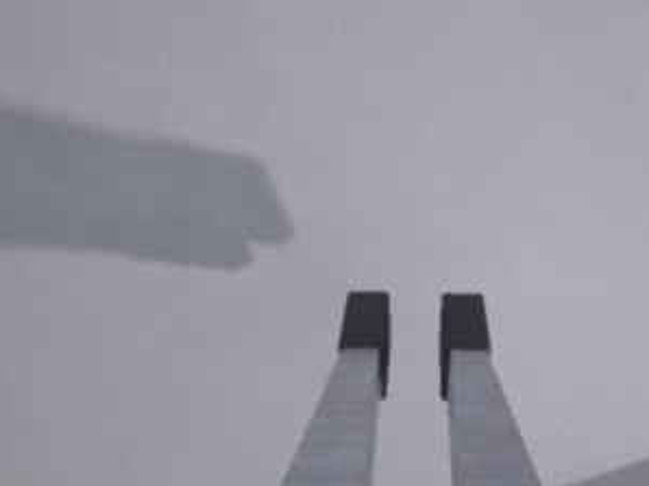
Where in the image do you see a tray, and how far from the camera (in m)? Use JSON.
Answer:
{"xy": [299, 142], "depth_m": 0.113}

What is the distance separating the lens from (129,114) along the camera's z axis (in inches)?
4.16

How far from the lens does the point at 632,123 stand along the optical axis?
5.02 inches

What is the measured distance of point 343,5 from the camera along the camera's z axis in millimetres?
106

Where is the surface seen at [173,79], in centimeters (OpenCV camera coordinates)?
(-2.9, -3.2, 10.5)

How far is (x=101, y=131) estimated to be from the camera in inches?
4.17

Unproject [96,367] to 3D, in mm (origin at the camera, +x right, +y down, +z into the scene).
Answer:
(-48, 27, 121)

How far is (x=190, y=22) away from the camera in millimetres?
102

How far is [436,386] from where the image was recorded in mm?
141

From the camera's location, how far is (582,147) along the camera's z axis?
0.416ft

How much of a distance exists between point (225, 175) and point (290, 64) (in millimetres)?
27

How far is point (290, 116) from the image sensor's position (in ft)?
0.364
